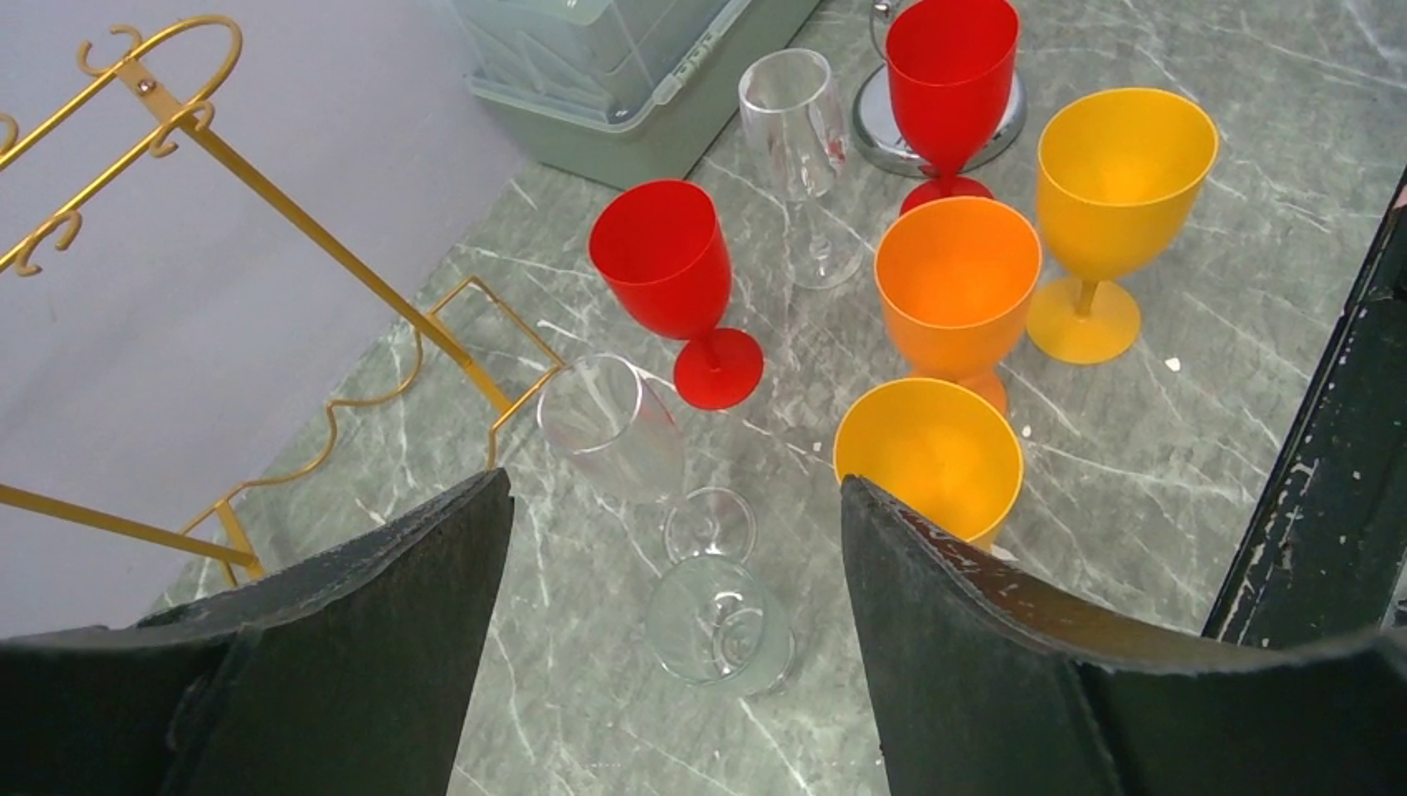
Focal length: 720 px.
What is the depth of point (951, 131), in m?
0.463
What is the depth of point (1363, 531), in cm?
40.4
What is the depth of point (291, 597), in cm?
8.1
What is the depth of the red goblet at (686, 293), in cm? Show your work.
Actual span: about 6.7 cm
Opposite edges: (641, 323), (729, 265)
Span in the image = sqrt((729 - 641)^2 + (323 - 265)^2) = 105 px
Depth = focal length * actual span / span in the image = 720 * 6.7 / 105 = 45.9 cm
